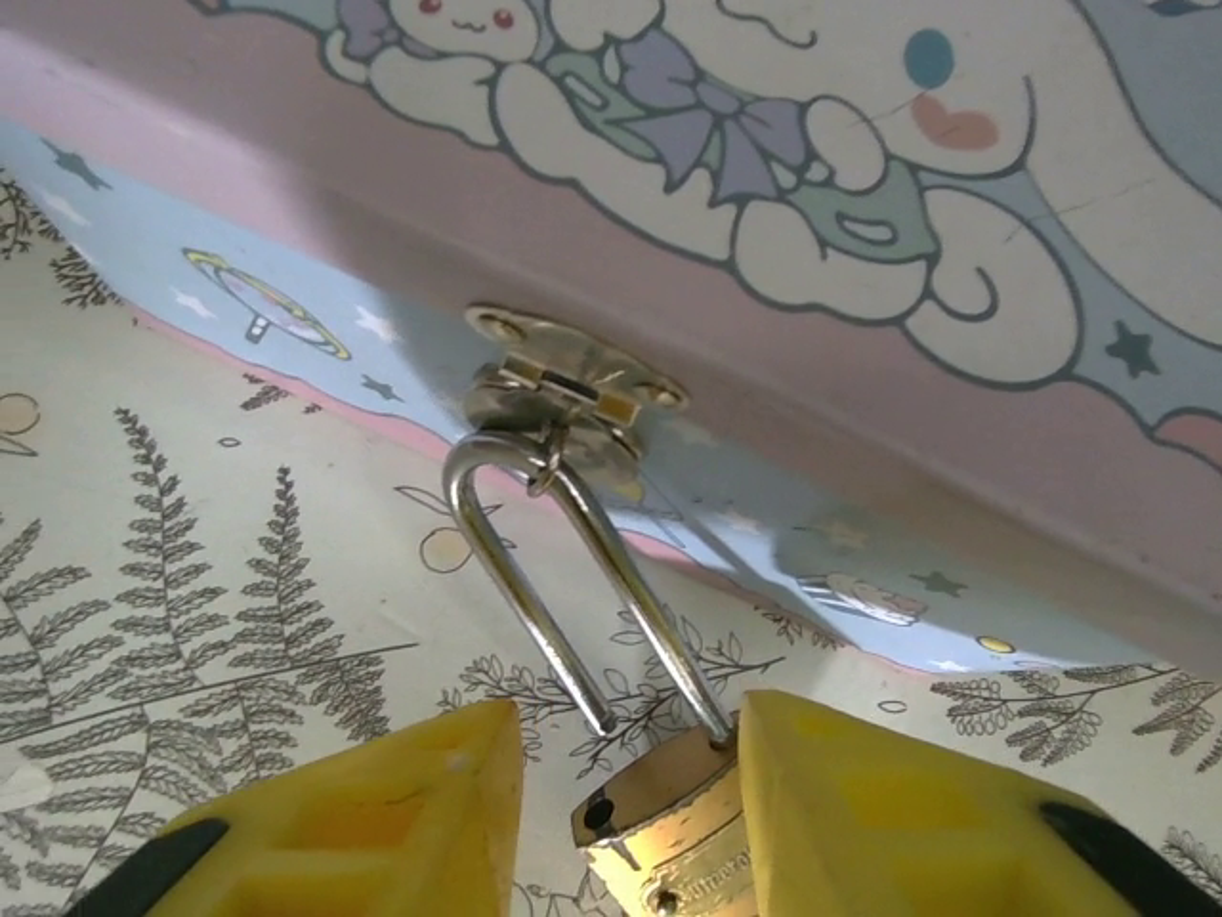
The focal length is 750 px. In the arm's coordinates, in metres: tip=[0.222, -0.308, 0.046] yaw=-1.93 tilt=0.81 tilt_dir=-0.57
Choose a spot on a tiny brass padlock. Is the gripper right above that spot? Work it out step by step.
Tiny brass padlock: pixel (659, 831)
Going straight down, the gripper lands at: (595, 730)
Gap right in the image: about 0.004 m
Gap up in the image: about -0.013 m
Image right, in the arm's axes = (cos(yaw), sin(yaw)) = (cos(-1.93), sin(-1.93)) = (-0.352, -0.936)
Image up, in the arm's axes = (-sin(yaw), cos(yaw)) = (0.936, -0.352)
Move = gap right * image right + gap up * image up = 0.004 * (-0.352, -0.936) + (-0.013) * (0.936, -0.352) = (-0.014, 0.001) m
Target = tip + move = (0.222, -0.308) + (-0.014, 0.001) = (0.208, -0.307) m
Distance to move = sqrt((-0.014)^2 + 0.001^2) = 0.014 m
Lined up (within 0.02 m)? 0.014 < 0.02, so yes
